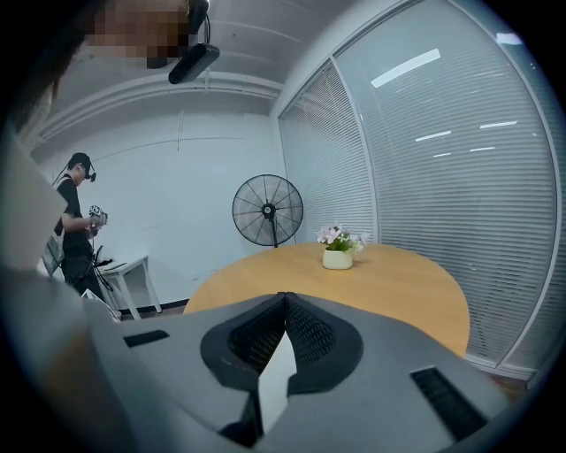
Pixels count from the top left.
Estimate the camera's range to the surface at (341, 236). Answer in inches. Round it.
It's roughly 19 in from the lens.
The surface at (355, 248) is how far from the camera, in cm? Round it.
Depth: 48 cm.
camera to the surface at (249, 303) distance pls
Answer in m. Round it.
0.09 m or so.
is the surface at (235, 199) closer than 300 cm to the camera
Yes.
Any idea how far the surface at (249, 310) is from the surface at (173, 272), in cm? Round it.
~190 cm
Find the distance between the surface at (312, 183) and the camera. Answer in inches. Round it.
Around 51 in.
